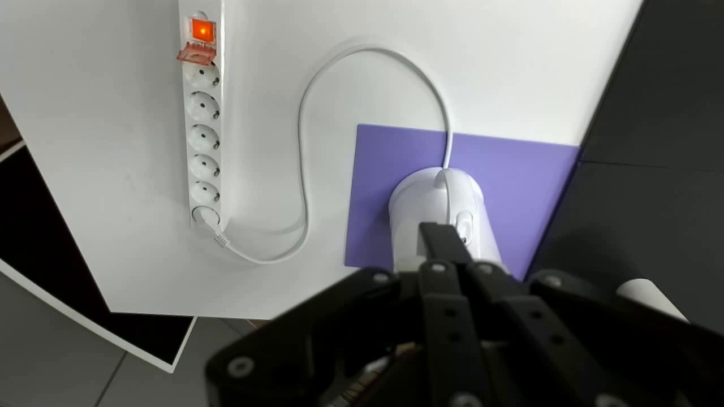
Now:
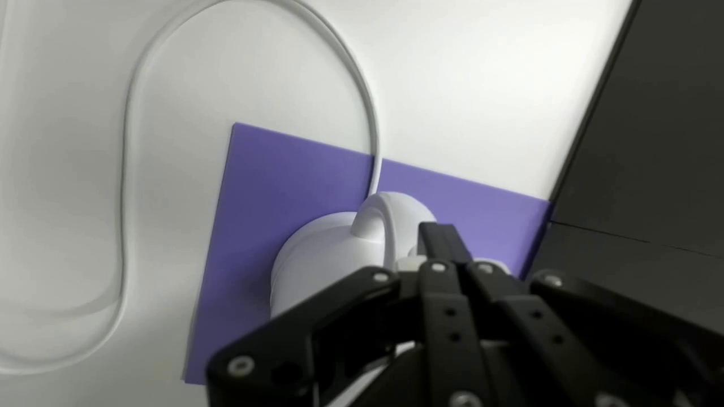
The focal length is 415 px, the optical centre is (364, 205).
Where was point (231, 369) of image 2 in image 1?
on the gripper
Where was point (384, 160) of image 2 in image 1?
[454, 134]
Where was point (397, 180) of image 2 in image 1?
[464, 144]
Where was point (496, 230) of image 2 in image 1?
[539, 168]
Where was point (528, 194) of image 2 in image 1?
[562, 143]
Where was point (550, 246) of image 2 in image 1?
[581, 176]
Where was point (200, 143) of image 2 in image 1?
[340, 137]
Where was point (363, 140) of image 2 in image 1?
[439, 123]
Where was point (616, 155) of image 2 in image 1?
[634, 109]
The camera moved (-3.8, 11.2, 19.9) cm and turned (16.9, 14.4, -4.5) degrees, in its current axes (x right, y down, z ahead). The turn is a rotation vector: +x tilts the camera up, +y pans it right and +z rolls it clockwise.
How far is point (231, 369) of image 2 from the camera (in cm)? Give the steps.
Same point in image 1: it moves with the camera, so can't triangulate
Estimated depth ≈ 8.4 cm
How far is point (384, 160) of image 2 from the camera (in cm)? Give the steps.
Same point in image 1: (454, 134)
Lens distortion: small
With the camera's turn undone = (454, 134) rotated by (-16.9, -14.4, 4.5) degrees = (348, 261)
Disparity in y = 261 - 160 = 101 px
Pixels from centre = 261 - 205 = 56 px
Depth = (focal length * move down - pixels from centre * move ahead) / disparity = (415 * 11.2 - 56 * 19.9) / 101 = (4648 - 1114.4) / 101 = 3533.6 / 101 = 35.0 cm
